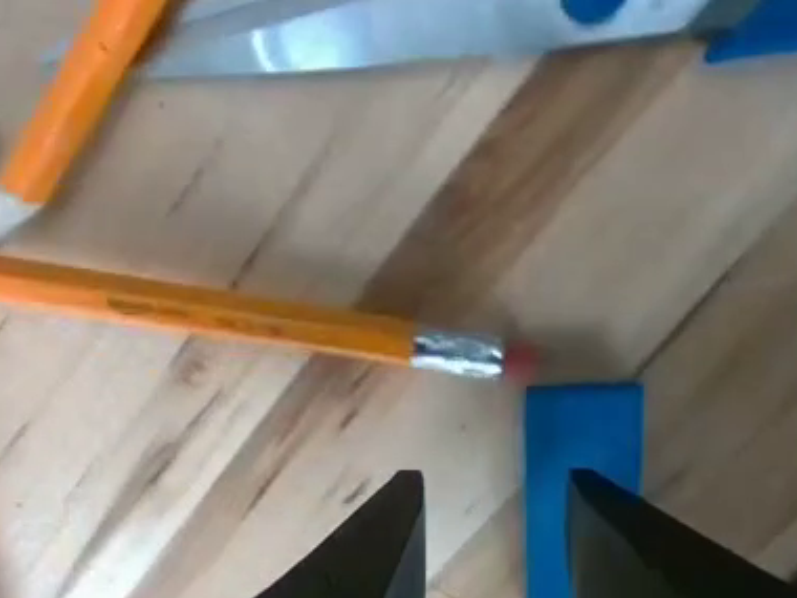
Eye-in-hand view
In the wrist camera view, aligning the jaws with the blue eraser seen at <563, 441> takes a move of 1.1 centimetres to the right and 0.6 centimetres up.
For the fingertips to be even with the blue eraser seen at <563, 441>, the arm must advance 0.7 centimetres.
